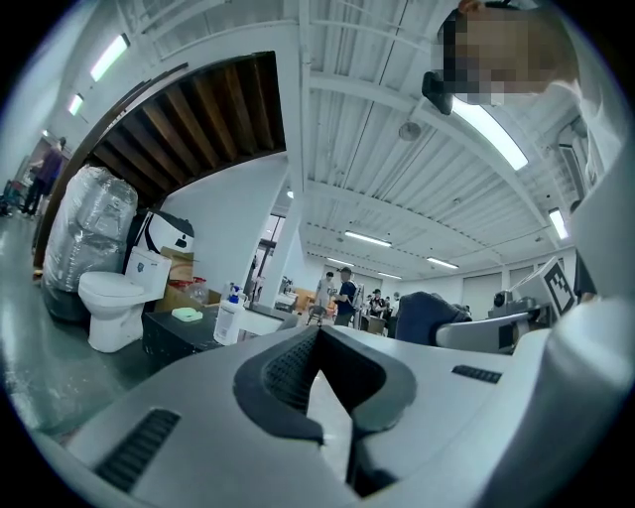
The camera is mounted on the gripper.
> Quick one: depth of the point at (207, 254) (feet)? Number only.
5.0
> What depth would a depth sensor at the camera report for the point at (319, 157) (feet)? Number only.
6.5
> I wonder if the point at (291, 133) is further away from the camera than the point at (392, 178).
no
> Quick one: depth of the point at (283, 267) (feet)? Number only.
8.0
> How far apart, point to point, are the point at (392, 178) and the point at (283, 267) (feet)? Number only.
7.3
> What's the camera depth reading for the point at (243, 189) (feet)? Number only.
5.7
